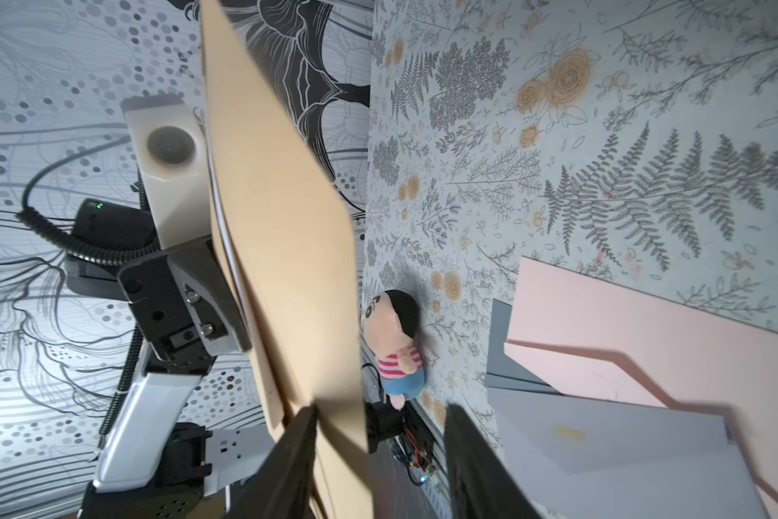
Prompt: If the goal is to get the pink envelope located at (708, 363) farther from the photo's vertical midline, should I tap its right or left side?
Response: Left.

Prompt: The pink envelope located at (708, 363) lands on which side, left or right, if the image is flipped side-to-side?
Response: Left.

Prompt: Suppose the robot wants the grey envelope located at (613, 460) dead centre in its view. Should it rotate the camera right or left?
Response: Right.

